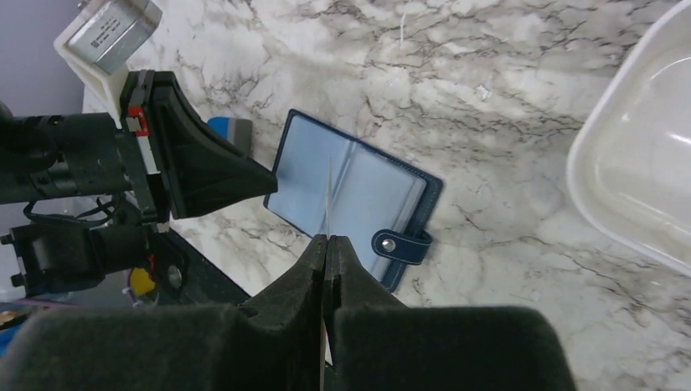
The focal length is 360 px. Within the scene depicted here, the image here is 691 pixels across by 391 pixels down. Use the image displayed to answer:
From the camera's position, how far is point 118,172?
9.37 inches

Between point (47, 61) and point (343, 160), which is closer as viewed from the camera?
point (343, 160)

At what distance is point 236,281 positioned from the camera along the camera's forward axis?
41.8 centimetres

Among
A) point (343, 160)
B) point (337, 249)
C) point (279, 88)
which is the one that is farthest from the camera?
point (279, 88)

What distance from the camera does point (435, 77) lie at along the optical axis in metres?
0.263

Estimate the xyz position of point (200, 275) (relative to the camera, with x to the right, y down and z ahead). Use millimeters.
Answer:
(-183, 101, 458)

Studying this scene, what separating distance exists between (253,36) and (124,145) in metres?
0.194

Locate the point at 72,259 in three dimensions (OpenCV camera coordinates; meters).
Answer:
(-0.310, 0.073, 0.410)

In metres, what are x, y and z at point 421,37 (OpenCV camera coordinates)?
(0.056, -0.116, 0.265)

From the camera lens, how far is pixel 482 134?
24.8cm

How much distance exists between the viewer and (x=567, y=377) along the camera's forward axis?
0.031m

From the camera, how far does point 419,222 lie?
0.275 metres

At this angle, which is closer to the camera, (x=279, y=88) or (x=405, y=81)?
(x=405, y=81)

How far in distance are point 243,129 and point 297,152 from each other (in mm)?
76

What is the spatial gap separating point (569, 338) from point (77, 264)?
19.14 inches

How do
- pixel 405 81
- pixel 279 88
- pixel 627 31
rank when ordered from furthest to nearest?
pixel 279 88, pixel 405 81, pixel 627 31

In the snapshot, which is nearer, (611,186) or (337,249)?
(337,249)

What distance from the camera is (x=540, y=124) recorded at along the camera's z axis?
22.7 centimetres

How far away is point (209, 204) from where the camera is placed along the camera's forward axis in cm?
29.2

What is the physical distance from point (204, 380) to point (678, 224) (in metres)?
0.254

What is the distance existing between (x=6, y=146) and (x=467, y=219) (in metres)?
0.295

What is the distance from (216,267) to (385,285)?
0.236m

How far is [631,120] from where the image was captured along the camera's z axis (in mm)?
202
